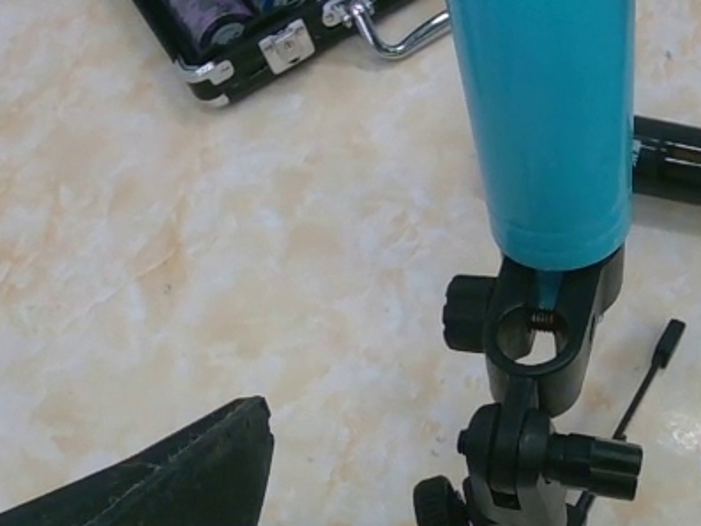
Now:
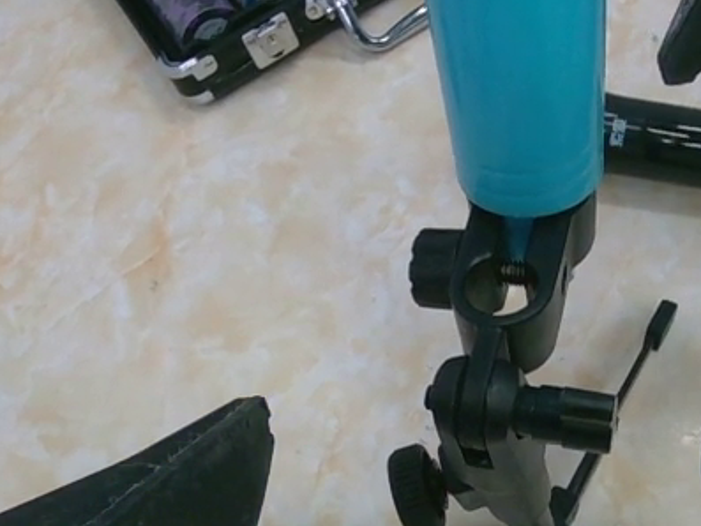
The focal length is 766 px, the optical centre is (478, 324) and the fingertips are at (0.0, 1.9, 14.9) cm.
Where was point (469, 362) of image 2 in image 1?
[501, 410]
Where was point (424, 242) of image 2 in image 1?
[456, 287]
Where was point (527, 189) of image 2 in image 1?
[558, 245]
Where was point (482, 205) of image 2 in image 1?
[514, 258]
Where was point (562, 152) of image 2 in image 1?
[592, 211]
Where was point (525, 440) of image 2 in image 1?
[553, 485]
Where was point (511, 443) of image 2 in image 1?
[539, 488]
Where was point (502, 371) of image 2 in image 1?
[534, 422]
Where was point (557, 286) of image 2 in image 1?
[585, 336]
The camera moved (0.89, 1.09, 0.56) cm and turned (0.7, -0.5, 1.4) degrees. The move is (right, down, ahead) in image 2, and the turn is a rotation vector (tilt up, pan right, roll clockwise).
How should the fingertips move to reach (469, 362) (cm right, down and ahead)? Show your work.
Match in image 1: (501, 410)
Lens distortion: small
Corrected for the turn = (501, 410) rotated by (-0.7, 0.5, -1.4) degrees = (510, 419)
Disparity in y = 419 - 362 = 57 px
Pixels from centre = 419 - 324 = 95 px
Depth = (focal length * move down - pixels from centre * move ahead) / disparity = (766 * 1.09 - 95 * 0.56) / 57 = (834.94 - 53.2) / 57 = 781.74 / 57 = 13.7 cm
Right of the camera = (x - centre x) * depth / focal length = (469 - 478) * 13.7 / 766 = -0.2 cm
Down from the camera = (y - centre y) * depth / focal length = (362 - 324) * 13.7 / 766 = 0.7 cm
Offset = (right, down, depth) - fingertips = (-0.2, 0.7, 13.7) - (0.0, 1.9, 14.9) = (-0.2, -1.2, -1.2) cm
Between the fingers? maybe
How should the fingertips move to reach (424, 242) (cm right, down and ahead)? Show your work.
Match in image 1: (456, 287)
Lens distortion: small
Corrected for the turn = (456, 287) rotated by (-0.7, 0.5, -1.4) degrees = (462, 297)
Disparity in y = 297 - 242 = 55 px
Pixels from centre = 297 - 324 = -27 px
Depth = (focal length * move down - pixels from centre * move ahead) / disparity = (766 * 1.09 - (-27) * 0.56) / 55 = (834.94 - (-15.12)) / 55 = 850.06 / 55 = 15.5 cm
Right of the camera = (x - centre x) * depth / focal length = (424 - 478) * 15.5 / 766 = -1.1 cm
Down from the camera = (y - centre y) * depth / focal length = (242 - 324) * 15.5 / 766 = -1.7 cm
Offset = (right, down, depth) - fingertips = (-1.1, -1.7, 15.5) - (0.0, 1.9, 14.9) = (-1.1, -3.6, 0.6) cm
Between the fingers? no
